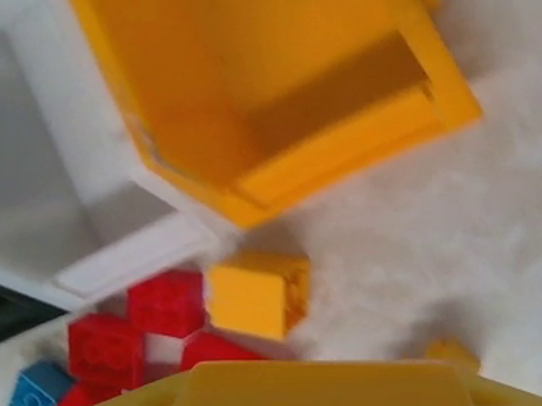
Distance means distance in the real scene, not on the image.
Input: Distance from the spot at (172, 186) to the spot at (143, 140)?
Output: Approx. 2.6 centimetres
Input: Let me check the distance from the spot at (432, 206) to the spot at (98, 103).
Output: Approx. 15.2 centimetres
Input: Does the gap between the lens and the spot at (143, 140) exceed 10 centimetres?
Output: Yes
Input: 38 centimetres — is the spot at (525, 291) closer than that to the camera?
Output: Yes
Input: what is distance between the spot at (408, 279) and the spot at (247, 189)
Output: Approx. 8.9 centimetres
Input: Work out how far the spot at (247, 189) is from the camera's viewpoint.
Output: Approx. 26.6 centimetres
